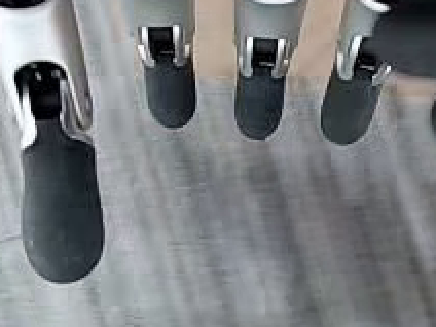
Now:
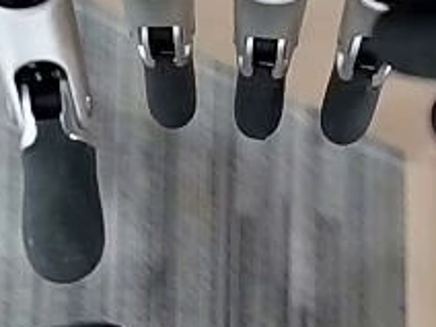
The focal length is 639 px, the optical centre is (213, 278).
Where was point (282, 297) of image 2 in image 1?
[414, 267]
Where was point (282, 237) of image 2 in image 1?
[397, 209]
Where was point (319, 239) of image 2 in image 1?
[432, 202]
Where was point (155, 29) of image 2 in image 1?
on the gripper
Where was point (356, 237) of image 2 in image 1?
out of view
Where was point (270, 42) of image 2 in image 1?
on the gripper
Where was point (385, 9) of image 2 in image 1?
on the gripper
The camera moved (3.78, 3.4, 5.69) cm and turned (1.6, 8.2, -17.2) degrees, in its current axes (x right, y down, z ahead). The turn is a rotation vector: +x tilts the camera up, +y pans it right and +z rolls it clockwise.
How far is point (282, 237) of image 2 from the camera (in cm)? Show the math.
Same point in image 1: (397, 209)
Lens distortion: small
Without the rotation = (397, 209) rotated by (-1.6, -8.2, 17.2) degrees = (311, 271)
Disparity in y = 271 − 237 = 34 px
Pixels from centre = 271 − 278 = -7 px
Depth = (focal length × move down − pixels from centre × move ahead) / disparity = (639 × 3.4 − (-7) × 5.69) / 34 = (2172.6 − (-39.83)) / 34 = 2212.43 / 34 = 65.1 cm
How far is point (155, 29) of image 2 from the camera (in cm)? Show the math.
Same point in image 1: it moves with the camera, so can't triangulate
Depth by eye ≈ 15.9 cm
